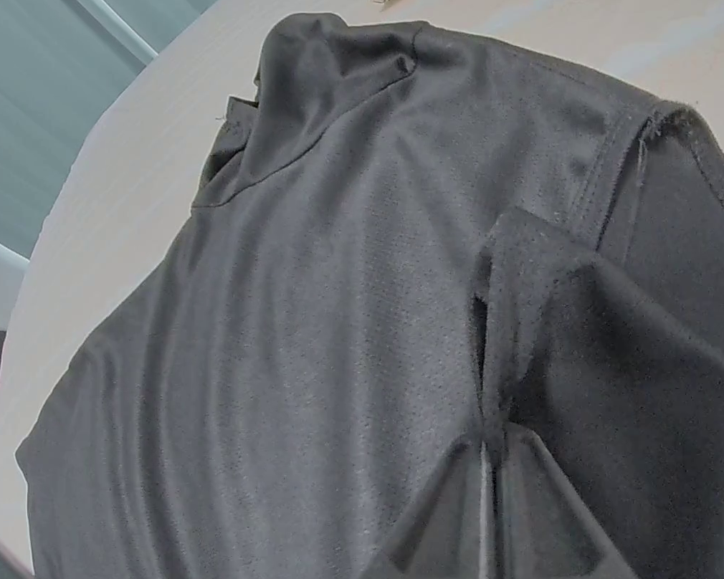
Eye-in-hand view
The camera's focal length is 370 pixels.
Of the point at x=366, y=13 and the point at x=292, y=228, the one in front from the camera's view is the point at x=292, y=228.
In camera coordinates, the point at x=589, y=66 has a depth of 11.3 cm.
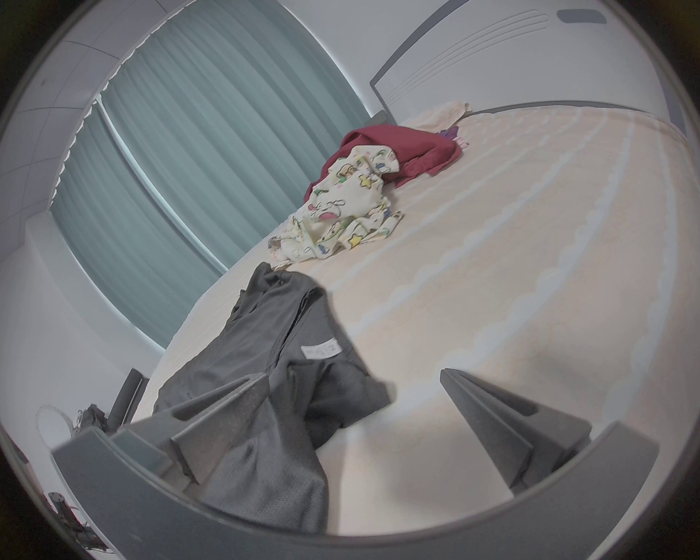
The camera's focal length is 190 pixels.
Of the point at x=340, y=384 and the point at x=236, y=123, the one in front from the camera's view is the point at x=340, y=384.
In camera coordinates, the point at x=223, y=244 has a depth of 144.2 cm.
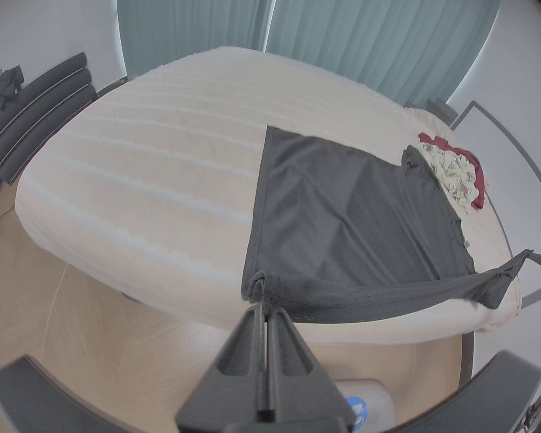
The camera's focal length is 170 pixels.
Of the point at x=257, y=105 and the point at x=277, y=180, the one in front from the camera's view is the point at x=277, y=180.
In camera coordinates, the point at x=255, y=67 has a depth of 65.3 cm.
